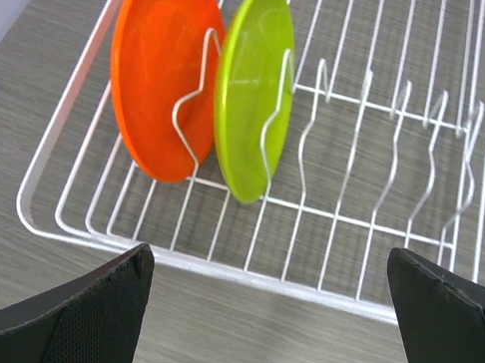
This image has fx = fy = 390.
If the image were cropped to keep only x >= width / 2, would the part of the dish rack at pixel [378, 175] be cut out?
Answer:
No
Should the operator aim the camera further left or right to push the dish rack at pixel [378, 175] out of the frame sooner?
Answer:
Left
